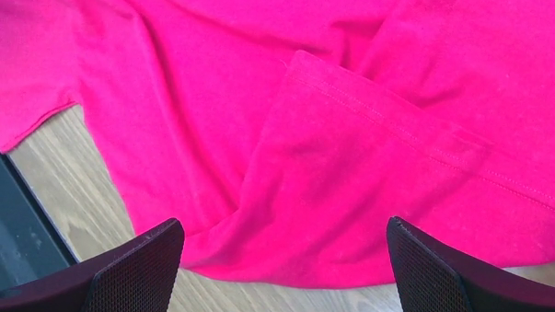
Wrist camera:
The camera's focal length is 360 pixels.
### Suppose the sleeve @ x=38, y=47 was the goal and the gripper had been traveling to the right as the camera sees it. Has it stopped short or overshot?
overshot

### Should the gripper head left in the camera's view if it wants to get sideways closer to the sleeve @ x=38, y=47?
yes

